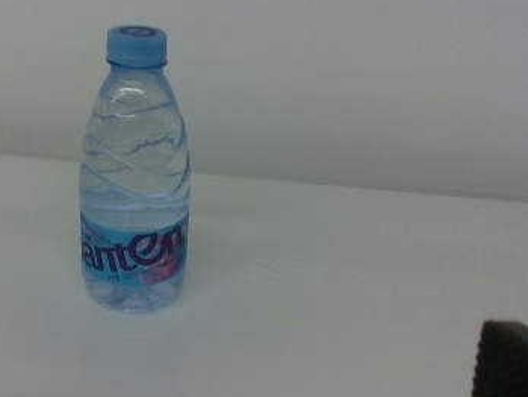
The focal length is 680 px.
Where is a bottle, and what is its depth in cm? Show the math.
Pixel: (133, 173)
Opposite edges: (134, 26), (134, 311)
Span in pixels = 311 − 26 = 285 px
Physical span ≈ 16.2 cm
Depth = focal length × physical span ÷ span in pixels = 680 × 16.2 ÷ 285 = 38.7 cm
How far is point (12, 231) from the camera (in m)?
0.487
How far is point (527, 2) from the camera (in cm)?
55.0
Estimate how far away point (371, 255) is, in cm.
49.2
